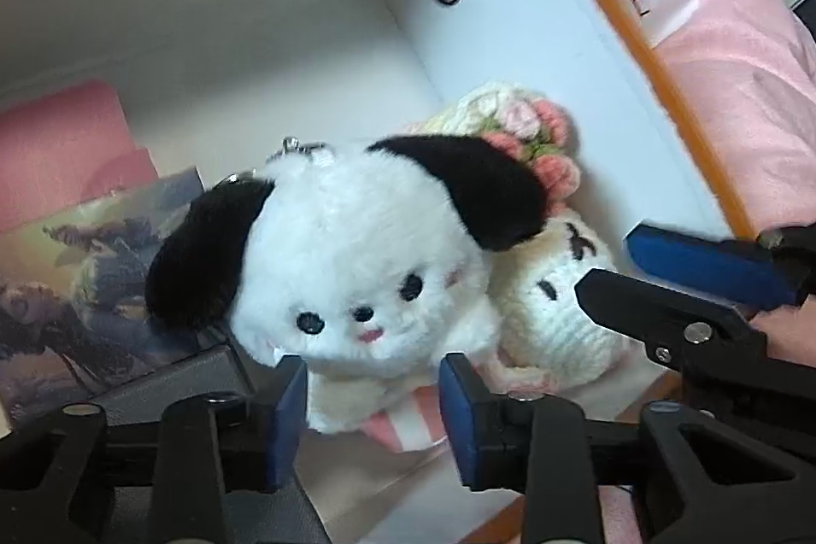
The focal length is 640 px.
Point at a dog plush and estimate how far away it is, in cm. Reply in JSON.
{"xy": [349, 262], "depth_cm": 16.2}
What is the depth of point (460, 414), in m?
0.11
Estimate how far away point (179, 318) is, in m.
0.18
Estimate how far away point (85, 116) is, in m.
0.22
